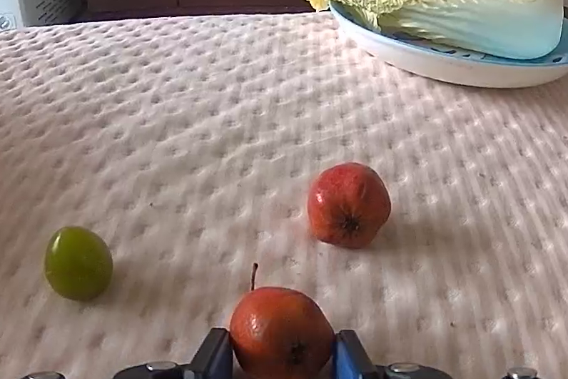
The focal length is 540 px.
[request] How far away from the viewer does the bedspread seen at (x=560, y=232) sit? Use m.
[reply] About 0.222 meters.
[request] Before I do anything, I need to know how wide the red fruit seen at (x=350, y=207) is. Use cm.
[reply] About 3.3 centimeters.
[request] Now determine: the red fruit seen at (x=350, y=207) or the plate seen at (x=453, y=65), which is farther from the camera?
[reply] The plate.
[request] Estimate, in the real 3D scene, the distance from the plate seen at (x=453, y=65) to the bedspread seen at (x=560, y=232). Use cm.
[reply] About 13.4 centimeters.
